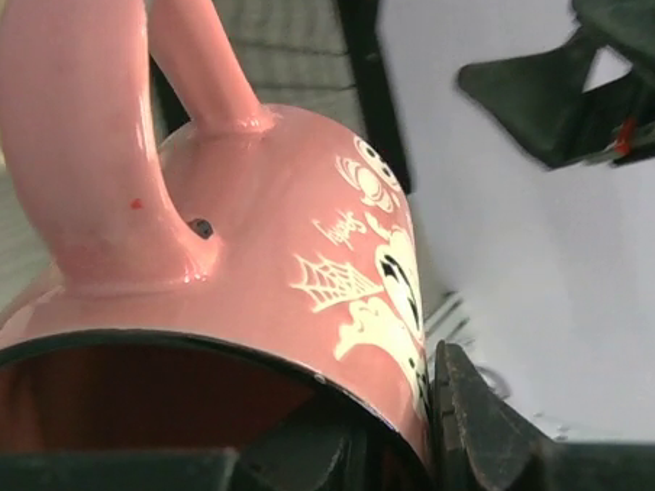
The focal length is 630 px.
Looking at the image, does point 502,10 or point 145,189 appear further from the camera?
point 502,10

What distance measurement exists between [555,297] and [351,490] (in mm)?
784

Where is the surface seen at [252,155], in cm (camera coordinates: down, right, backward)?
(-1.8, -1.4, -13.1)

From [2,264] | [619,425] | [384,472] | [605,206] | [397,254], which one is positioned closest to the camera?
[384,472]

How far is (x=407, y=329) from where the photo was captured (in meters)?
0.115

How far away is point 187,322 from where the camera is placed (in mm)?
89

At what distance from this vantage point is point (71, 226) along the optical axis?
88mm

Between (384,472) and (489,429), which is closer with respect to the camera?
(489,429)

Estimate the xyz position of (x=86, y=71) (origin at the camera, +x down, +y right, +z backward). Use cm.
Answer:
(-2.1, -2.9, -8.1)

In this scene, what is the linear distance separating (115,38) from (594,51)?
1.112 feet

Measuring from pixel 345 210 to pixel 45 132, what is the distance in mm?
58

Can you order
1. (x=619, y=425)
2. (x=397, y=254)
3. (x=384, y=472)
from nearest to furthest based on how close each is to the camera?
1. (x=384, y=472)
2. (x=397, y=254)
3. (x=619, y=425)

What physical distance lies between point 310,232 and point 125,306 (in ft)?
0.116

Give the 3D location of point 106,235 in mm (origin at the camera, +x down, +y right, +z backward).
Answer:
(-1, -29, -88)

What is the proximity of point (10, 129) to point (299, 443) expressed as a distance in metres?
0.053

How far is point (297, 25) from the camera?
64.1cm

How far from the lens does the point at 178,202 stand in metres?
0.115

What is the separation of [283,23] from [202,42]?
1.737 feet

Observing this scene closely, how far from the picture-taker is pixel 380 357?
0.100 m

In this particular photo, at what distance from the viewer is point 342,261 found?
0.368ft

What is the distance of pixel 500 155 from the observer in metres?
0.781

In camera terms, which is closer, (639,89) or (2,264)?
(639,89)

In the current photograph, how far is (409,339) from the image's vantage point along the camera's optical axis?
11.3 cm
